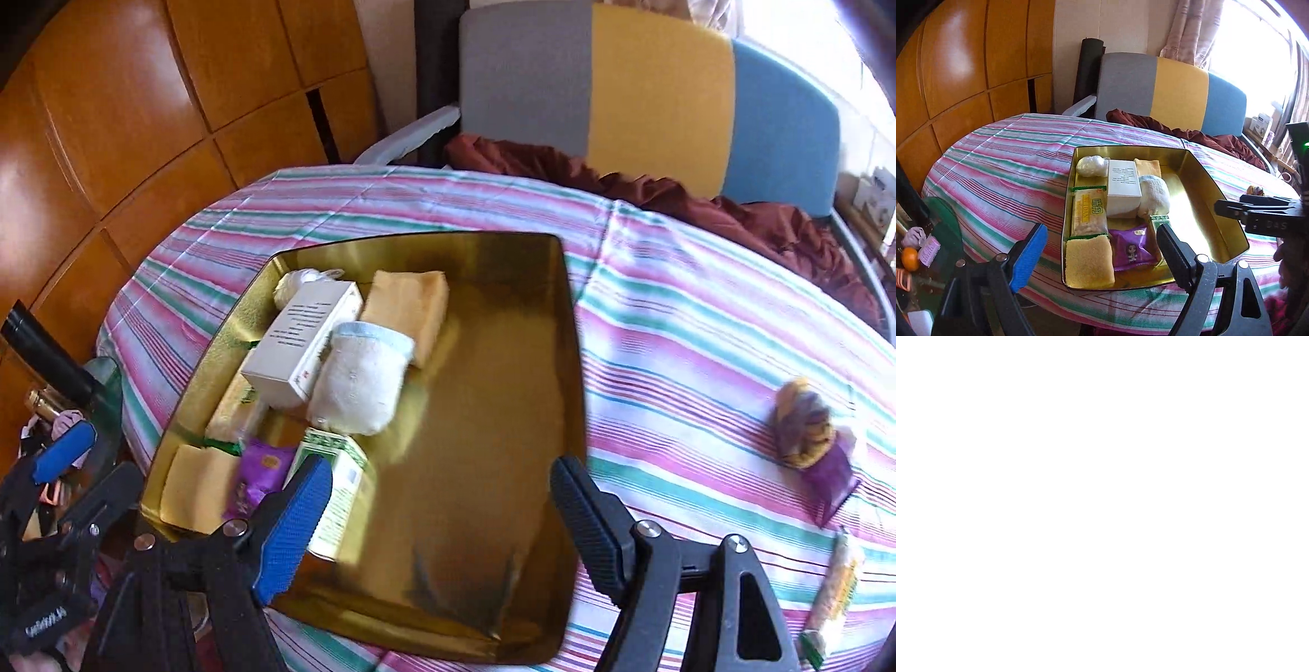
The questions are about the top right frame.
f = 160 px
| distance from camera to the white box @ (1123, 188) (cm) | 24 |
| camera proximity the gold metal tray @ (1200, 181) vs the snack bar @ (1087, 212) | snack bar |
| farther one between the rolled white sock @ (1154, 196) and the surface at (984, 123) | surface at (984, 123) |
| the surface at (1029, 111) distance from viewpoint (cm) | 104 |
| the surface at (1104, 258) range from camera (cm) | 17 |
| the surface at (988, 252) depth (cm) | 19 |
